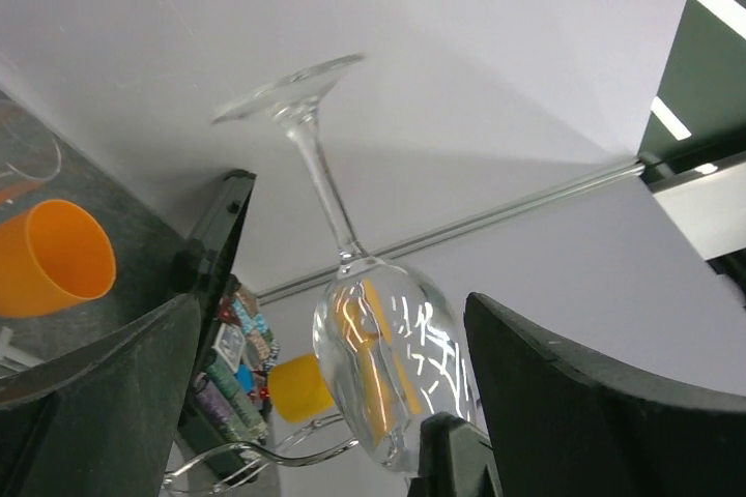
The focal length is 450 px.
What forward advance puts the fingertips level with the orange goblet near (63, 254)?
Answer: roughly 16.1 centimetres
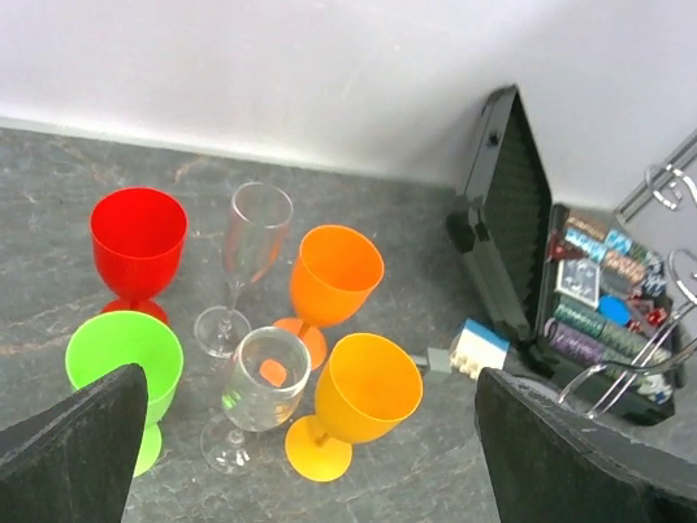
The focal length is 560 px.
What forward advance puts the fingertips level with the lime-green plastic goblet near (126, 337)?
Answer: roughly 19.4 centimetres
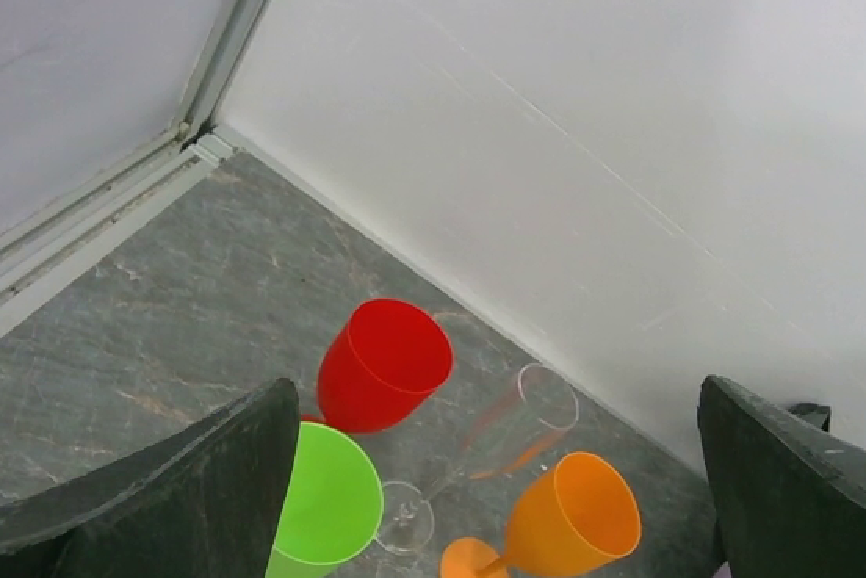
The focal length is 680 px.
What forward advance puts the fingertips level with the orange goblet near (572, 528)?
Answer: roughly 10.2 centimetres
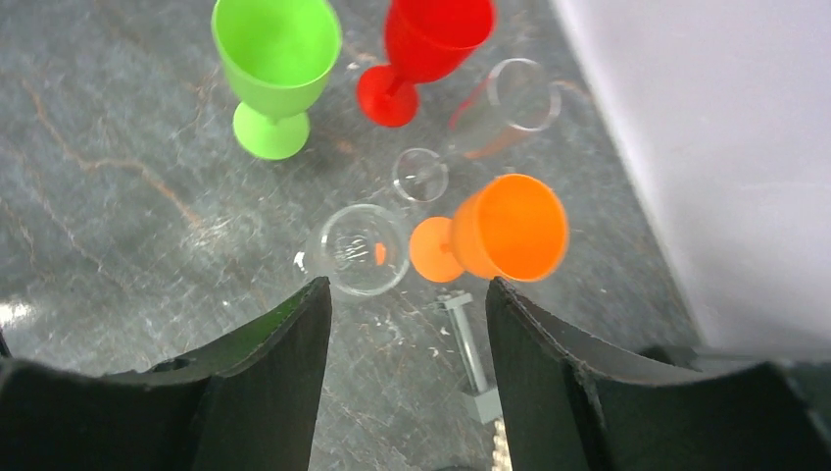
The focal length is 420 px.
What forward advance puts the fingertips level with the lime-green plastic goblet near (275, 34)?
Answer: roughly 25.3 centimetres
